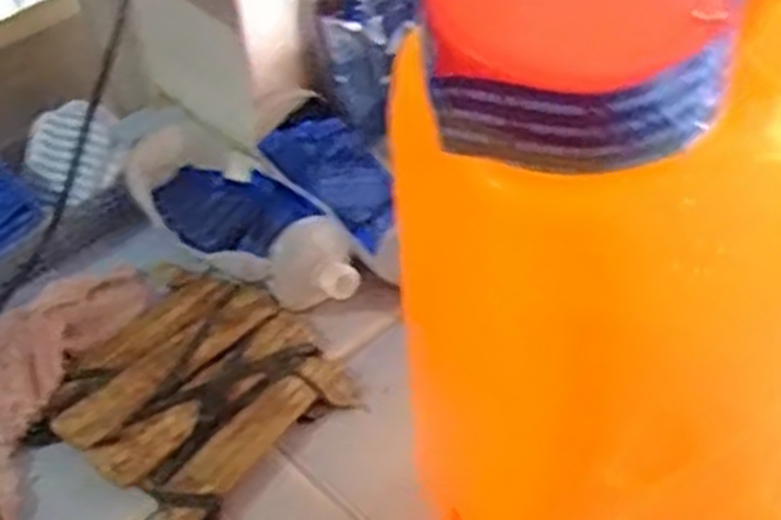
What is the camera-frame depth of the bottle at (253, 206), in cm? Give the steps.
Opposite edges: (129, 155), (356, 291)
True size across the line of sight ≈ 22.5 cm
Size in pixels = √((356 − 129)² + (291 − 155)²) = 265 px
Focal length ≈ 1020 px
Distance from the camera = focal length × true size / size in pixels = 1020 × 22.5 / 265 = 86.6 cm
